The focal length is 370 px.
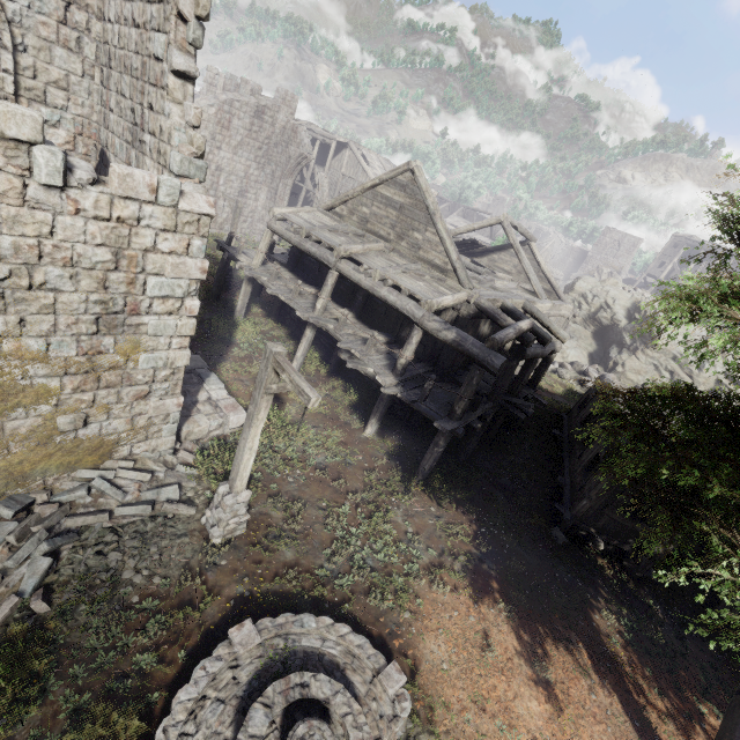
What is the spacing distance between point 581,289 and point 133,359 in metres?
34.6

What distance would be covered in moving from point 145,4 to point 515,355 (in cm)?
1236

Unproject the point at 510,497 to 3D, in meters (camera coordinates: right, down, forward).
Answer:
(4.89, 4.45, 12.88)

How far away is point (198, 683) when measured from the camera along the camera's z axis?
5.58 metres

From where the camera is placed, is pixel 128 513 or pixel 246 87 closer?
pixel 128 513

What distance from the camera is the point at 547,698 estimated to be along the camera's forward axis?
24.7 ft

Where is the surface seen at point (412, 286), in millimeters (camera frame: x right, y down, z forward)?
(1413, -2807, 12391)

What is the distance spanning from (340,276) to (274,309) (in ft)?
14.7

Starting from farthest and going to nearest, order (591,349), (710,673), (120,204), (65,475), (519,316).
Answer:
(591,349) → (519,316) → (710,673) → (65,475) → (120,204)

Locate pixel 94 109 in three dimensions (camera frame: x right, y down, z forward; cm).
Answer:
(-678, -641, 910)

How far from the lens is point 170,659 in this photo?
619cm

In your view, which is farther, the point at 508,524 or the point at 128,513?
the point at 508,524

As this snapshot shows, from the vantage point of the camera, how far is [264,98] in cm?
2723

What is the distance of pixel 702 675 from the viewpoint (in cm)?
912

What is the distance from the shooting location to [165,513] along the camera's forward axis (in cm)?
838

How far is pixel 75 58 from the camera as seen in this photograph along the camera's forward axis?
27.7ft

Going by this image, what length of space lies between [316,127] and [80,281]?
42.4 metres

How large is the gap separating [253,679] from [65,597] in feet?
11.9

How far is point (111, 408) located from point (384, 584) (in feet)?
23.3

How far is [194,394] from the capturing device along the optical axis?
11211mm

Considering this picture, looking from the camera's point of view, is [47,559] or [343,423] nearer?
[47,559]

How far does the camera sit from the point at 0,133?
459cm

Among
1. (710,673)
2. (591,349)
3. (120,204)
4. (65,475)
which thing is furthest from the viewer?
(591,349)
